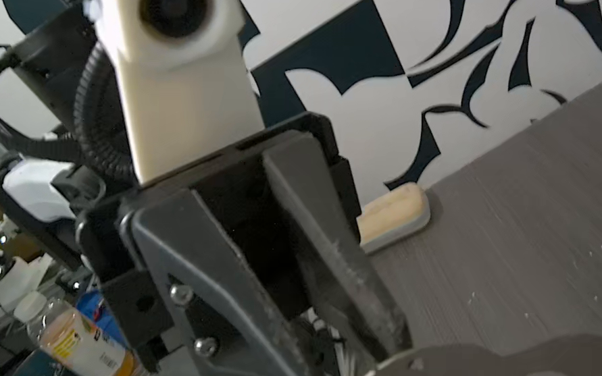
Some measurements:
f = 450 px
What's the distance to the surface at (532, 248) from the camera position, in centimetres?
54.5 centimetres or so.
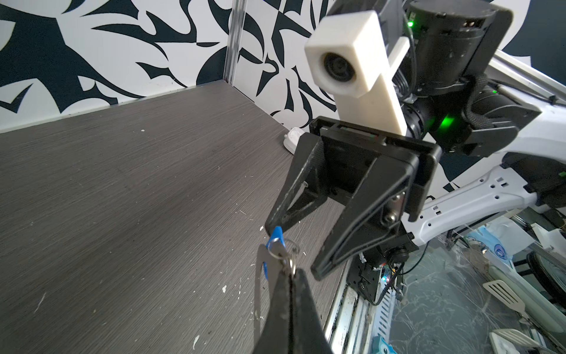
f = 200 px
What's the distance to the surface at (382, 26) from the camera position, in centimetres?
9.2 centimetres or so.
